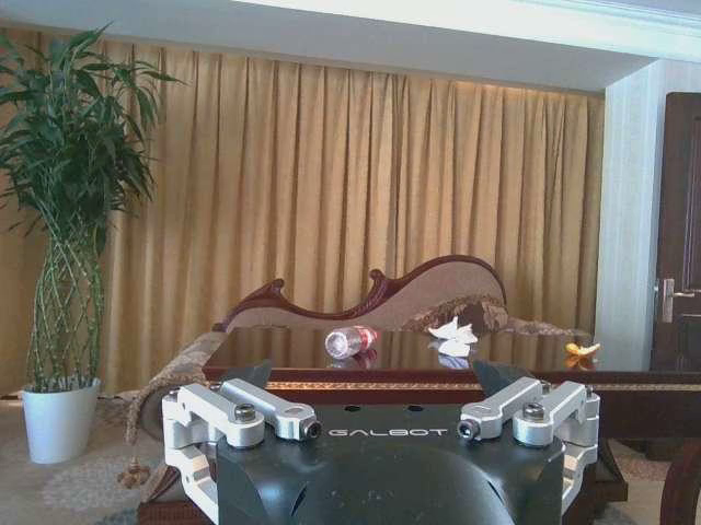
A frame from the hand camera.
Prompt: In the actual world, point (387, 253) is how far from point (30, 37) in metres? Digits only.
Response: 2.66

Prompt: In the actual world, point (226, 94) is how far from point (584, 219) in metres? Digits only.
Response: 2.82

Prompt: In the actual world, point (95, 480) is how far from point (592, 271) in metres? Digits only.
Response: 3.46

